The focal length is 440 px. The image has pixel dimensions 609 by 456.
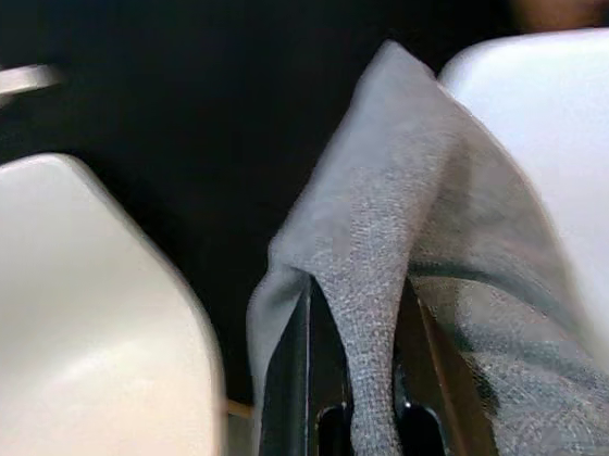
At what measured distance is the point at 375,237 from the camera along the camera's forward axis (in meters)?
0.086

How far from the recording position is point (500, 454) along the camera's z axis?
2.98 inches

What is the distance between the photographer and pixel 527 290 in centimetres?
12.1

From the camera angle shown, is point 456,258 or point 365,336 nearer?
point 365,336

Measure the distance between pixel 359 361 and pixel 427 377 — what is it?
0.037 feet

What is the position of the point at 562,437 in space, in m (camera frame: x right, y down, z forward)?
(0.043, 0.035, 0.073)

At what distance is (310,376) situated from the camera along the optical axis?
6.9 cm

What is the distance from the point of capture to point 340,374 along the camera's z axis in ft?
0.228

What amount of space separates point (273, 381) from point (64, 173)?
2.110 ft

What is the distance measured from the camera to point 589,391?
81 millimetres

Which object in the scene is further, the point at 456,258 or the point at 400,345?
the point at 456,258

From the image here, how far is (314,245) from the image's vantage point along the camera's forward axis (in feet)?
0.286

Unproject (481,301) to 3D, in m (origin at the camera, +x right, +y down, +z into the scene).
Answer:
(0.043, 0.018, 0.106)

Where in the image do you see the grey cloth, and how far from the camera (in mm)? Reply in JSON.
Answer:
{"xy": [385, 316], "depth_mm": 75}

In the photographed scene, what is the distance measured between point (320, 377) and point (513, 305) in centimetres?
5.9

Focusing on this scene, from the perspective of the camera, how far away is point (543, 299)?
0.401 ft

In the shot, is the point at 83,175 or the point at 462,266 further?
the point at 83,175
